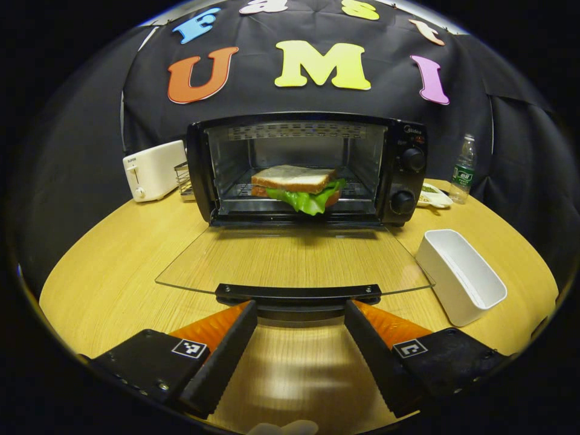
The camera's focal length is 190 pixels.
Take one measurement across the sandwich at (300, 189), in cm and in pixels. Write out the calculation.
Physical size ≈ 12.9 cm
Endpoints: (252, 185), (339, 194)
Apparent size = sqrt((339 - 252)^2 + (194 - 185)^2) = 87 px
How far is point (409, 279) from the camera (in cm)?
20.4
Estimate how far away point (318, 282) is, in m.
0.210
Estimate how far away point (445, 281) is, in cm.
16.2
